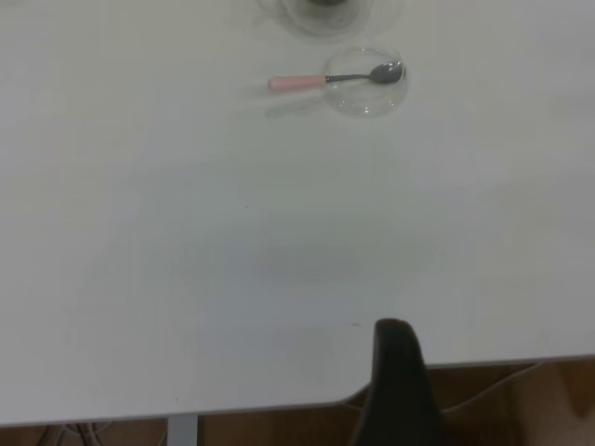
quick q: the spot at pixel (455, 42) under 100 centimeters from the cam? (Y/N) Y.
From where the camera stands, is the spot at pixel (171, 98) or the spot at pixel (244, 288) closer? The spot at pixel (244, 288).
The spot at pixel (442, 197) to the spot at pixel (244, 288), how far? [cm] 19.4 centimeters.
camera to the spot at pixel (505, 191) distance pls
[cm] 51.4 centimeters.
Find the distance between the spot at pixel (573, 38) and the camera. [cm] 59.0 centimeters.
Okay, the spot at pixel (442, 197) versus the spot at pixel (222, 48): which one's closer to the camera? The spot at pixel (442, 197).
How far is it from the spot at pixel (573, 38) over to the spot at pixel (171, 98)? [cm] 41.3 centimeters.
